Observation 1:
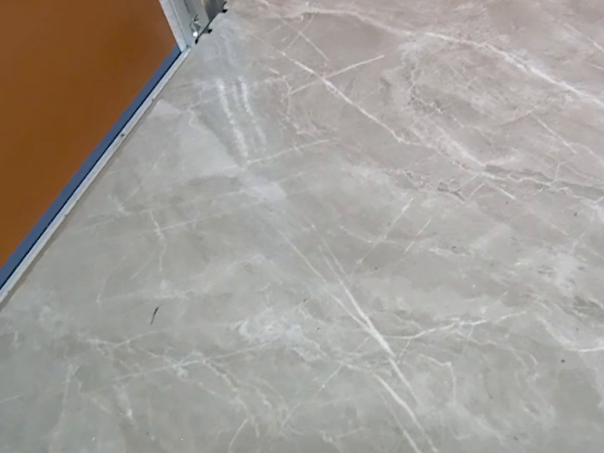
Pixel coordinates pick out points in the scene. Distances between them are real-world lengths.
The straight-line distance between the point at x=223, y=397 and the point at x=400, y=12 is 0.28 metres.
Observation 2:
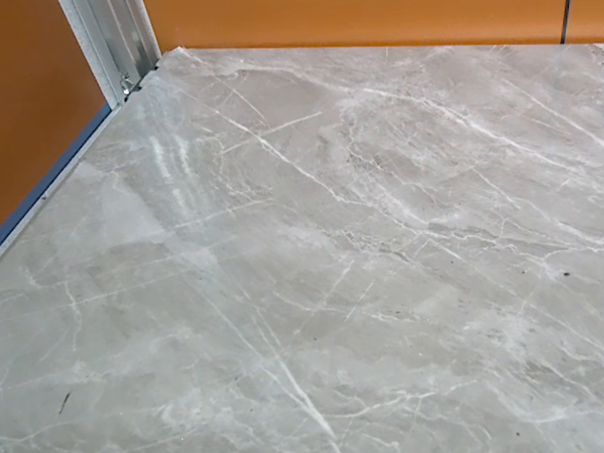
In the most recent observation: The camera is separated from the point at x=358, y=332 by 0.23 metres.
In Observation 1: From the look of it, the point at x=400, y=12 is 0.40 metres from the camera.
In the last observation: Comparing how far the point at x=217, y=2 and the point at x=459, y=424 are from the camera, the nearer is the point at x=459, y=424.
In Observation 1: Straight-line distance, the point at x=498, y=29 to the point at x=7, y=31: 0.29 metres.
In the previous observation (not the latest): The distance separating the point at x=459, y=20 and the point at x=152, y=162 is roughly 0.21 metres.
